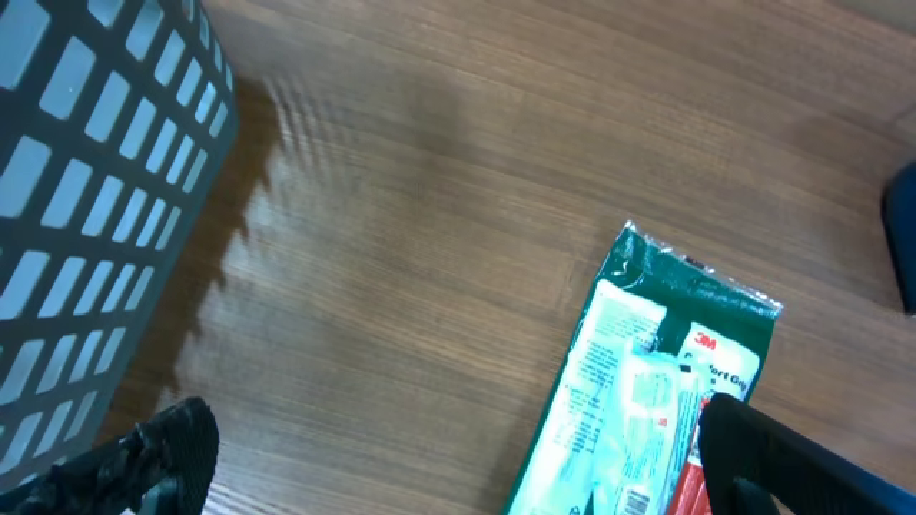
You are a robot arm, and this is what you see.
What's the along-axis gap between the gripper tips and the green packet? 0.205 m
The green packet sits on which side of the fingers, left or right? Right
